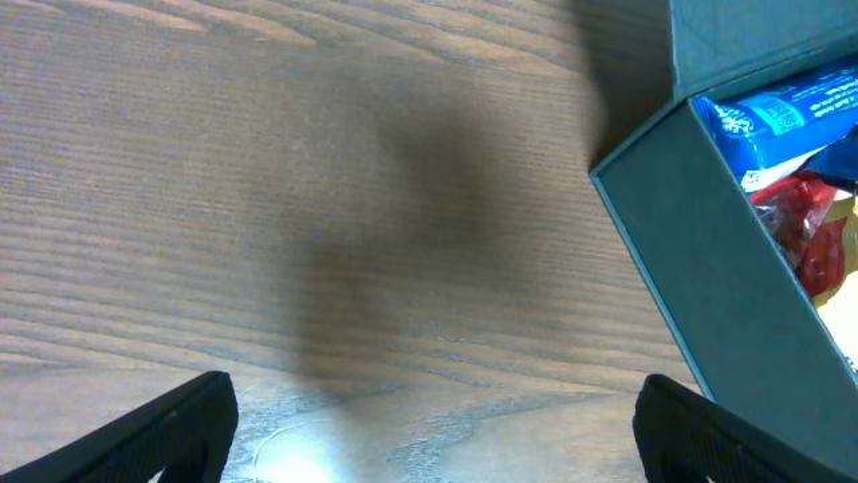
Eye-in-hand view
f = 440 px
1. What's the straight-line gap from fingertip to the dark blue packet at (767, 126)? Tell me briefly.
19.2 centimetres in a straight line.
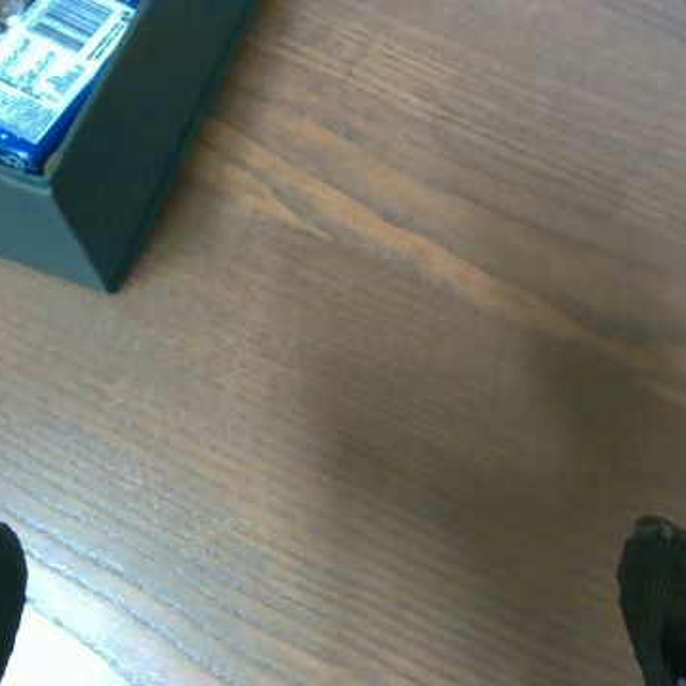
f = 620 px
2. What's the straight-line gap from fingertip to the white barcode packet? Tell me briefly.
17.4 centimetres in a straight line.
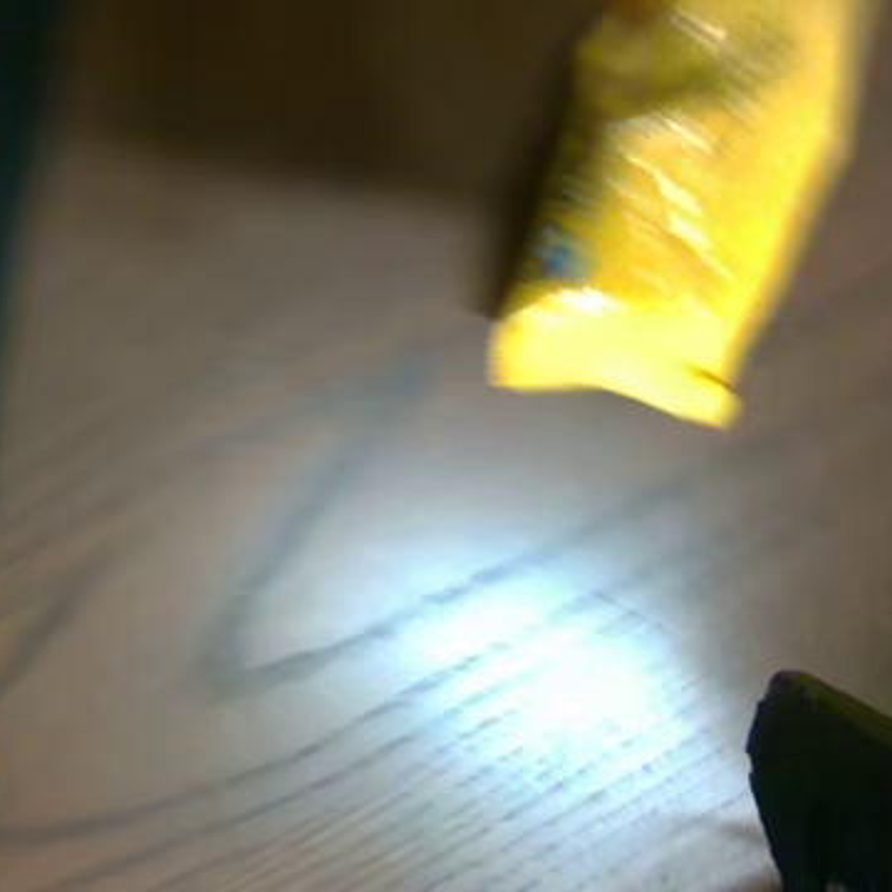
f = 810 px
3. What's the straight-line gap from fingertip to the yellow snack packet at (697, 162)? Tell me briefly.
13.6 centimetres in a straight line.
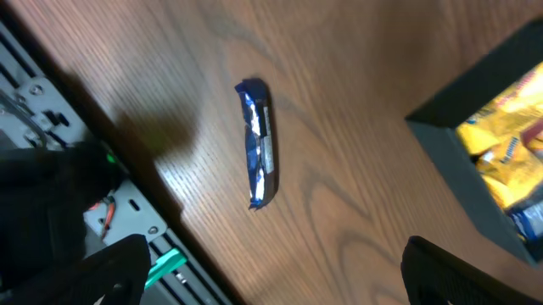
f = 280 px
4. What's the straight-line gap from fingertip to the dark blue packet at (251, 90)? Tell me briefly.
22.3 centimetres in a straight line.
